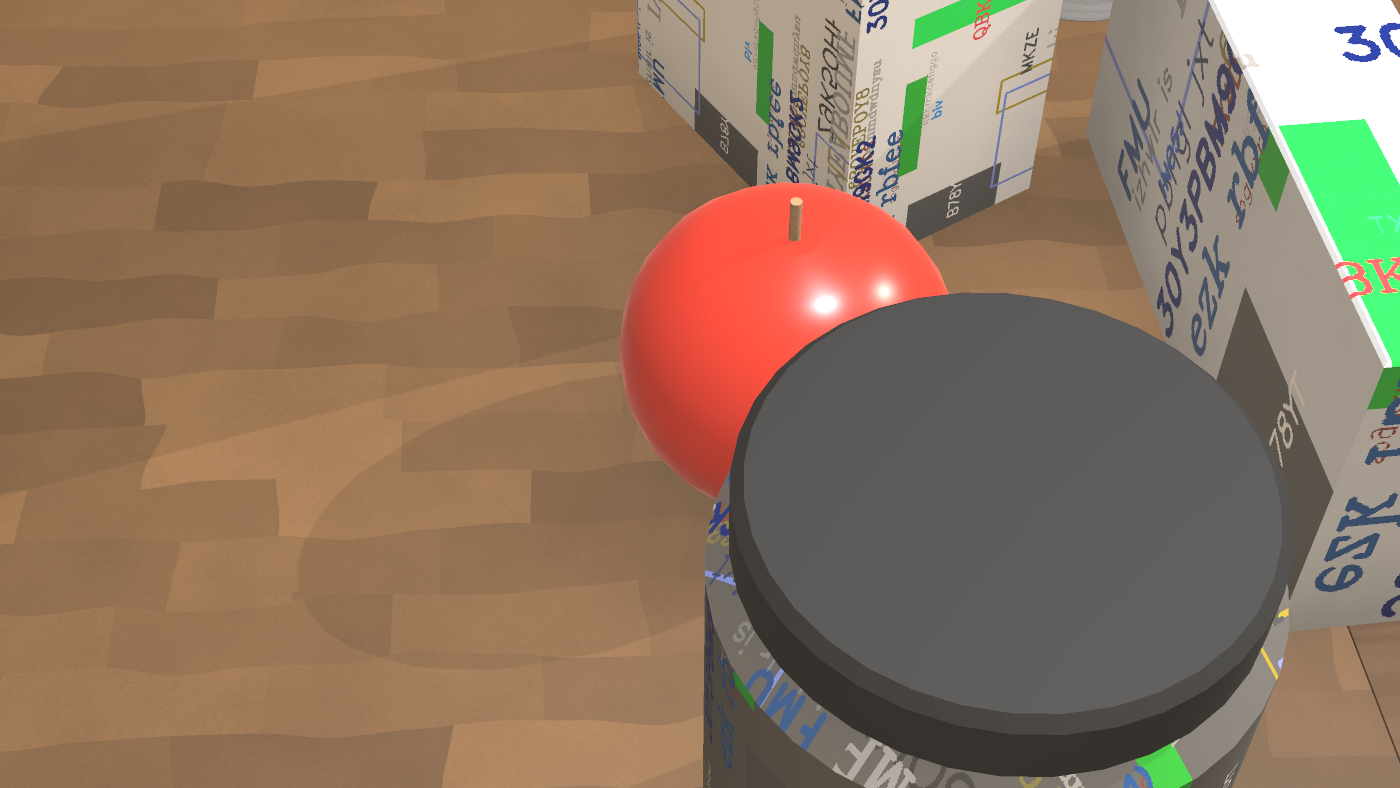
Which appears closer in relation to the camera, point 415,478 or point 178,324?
point 415,478

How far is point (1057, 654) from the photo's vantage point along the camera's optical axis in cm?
26.1

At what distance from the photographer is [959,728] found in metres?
0.257

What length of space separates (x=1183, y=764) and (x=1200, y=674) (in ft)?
0.059

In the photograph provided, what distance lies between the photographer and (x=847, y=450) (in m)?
0.285

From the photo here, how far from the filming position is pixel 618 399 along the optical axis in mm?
460

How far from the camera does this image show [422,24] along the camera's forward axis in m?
0.555

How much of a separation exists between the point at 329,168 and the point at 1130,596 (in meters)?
0.306

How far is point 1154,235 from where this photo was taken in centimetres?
47.2

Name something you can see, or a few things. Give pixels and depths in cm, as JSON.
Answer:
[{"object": "jar", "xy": [992, 560], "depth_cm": 27.2}]

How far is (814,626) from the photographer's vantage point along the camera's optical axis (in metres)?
0.264

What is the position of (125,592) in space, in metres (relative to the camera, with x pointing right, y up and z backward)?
(-0.126, -0.044, -0.423)

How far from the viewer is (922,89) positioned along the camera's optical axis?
1.491ft

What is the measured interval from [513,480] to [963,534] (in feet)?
0.615

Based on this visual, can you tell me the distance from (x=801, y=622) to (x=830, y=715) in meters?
0.017

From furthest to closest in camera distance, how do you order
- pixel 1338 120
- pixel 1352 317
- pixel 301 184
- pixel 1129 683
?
pixel 301 184 > pixel 1338 120 > pixel 1352 317 > pixel 1129 683

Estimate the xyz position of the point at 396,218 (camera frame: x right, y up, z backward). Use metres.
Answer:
(-0.079, 0.046, -0.501)

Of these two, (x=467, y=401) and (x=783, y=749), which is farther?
(x=467, y=401)
